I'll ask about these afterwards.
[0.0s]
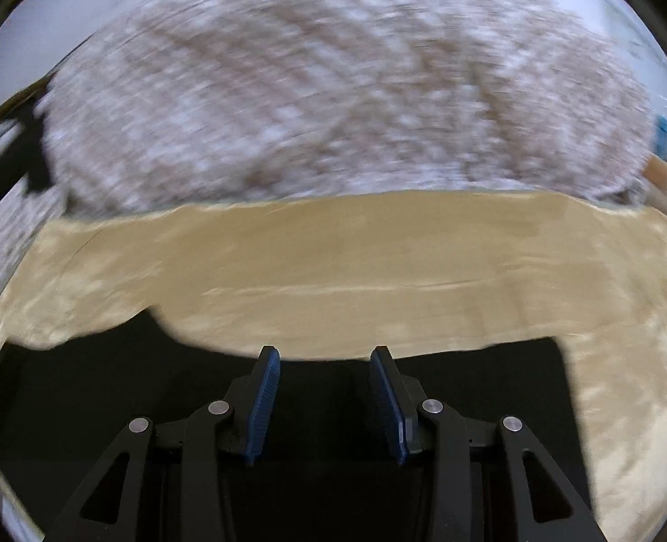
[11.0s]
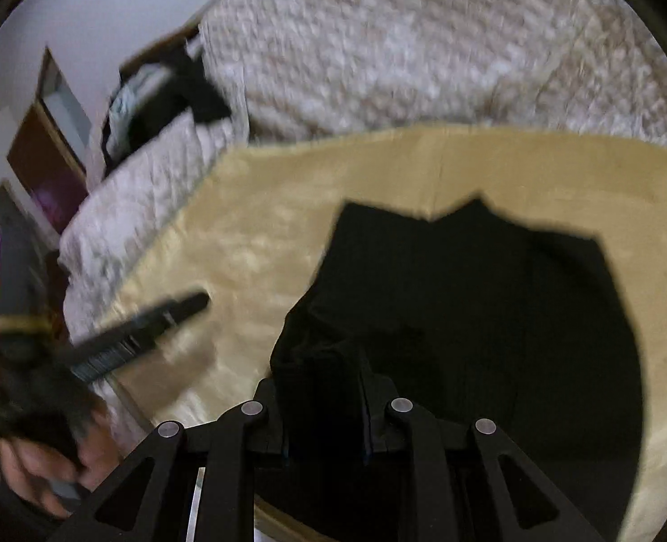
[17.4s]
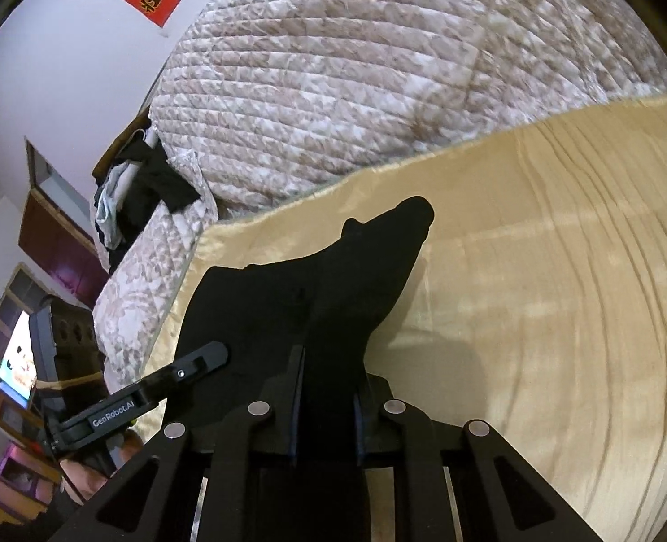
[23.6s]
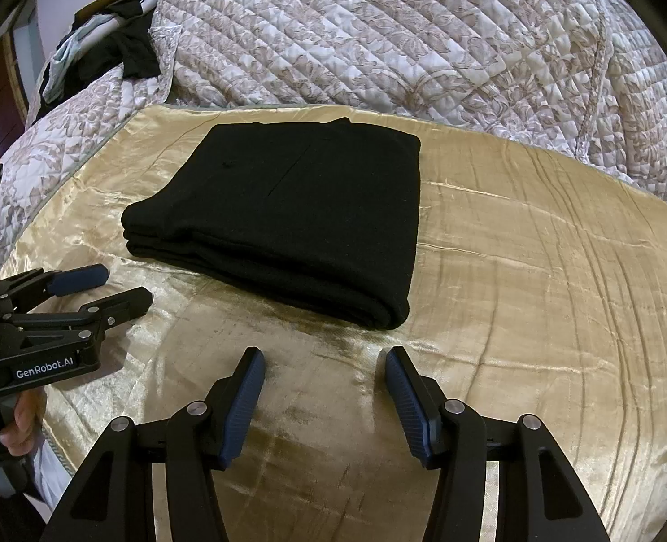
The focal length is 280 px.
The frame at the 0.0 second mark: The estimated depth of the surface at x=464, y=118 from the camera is 334 mm.
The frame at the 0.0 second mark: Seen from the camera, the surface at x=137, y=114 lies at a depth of 331 mm.
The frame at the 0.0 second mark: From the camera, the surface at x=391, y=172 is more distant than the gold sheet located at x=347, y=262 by 155 mm.
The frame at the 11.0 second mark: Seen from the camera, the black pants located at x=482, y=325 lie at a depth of 141 mm.
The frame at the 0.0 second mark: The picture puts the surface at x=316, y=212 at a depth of 327 mm.
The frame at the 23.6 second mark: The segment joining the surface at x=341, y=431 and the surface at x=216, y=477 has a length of 56 mm.
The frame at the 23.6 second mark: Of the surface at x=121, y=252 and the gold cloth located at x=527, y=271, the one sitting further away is the surface at x=121, y=252.
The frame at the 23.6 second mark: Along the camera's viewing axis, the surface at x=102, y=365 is 115 mm out.
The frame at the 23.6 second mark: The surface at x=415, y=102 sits 335 mm from the camera.
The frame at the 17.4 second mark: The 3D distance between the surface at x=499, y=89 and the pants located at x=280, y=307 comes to 390 mm.
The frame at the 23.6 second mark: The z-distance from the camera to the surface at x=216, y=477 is 81 mm.
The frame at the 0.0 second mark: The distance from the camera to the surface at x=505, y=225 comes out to 271 mm.
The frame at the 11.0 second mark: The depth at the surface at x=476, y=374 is 125 mm.
